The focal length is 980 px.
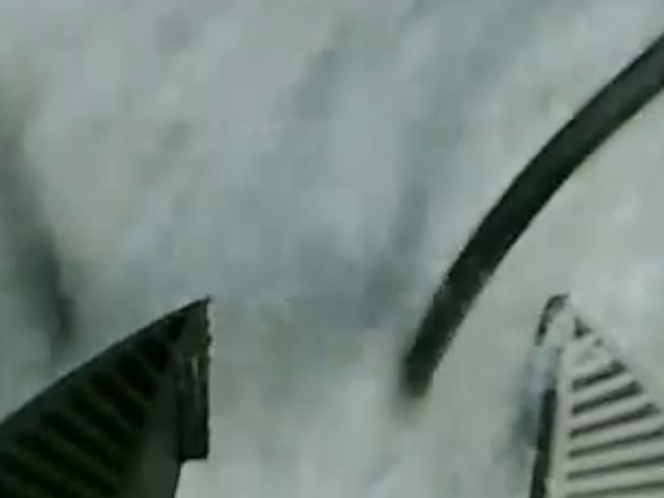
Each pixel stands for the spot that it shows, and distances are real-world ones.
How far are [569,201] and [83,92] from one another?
6.8cm

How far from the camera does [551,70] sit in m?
0.129

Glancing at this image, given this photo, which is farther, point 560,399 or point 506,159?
point 506,159

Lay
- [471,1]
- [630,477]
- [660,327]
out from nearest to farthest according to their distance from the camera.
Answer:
[630,477] → [471,1] → [660,327]

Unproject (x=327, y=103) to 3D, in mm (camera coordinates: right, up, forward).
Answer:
(-1, 20, 131)

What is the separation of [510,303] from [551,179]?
0.020 m

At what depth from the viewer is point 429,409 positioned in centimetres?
15.2

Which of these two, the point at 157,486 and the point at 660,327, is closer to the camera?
the point at 157,486

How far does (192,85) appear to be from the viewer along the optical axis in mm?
131

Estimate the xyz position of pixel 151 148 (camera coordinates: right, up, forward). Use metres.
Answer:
(-0.025, 0.014, 0.135)

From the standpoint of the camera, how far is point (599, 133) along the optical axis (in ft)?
0.434

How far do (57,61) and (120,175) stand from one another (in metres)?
0.018

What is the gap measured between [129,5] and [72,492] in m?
0.064

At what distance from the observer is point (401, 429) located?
6.04 inches

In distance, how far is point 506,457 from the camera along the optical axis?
15.5cm

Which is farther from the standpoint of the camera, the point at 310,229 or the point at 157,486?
the point at 310,229

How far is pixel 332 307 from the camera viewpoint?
0.145 m

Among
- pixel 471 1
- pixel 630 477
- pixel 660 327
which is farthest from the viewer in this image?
pixel 660 327

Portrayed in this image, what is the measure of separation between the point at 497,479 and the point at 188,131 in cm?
7.2

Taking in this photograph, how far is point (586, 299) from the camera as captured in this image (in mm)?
143

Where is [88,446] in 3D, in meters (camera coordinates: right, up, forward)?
(-0.025, -0.021, 0.102)

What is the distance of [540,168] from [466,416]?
0.134ft

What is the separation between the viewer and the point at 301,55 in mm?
129
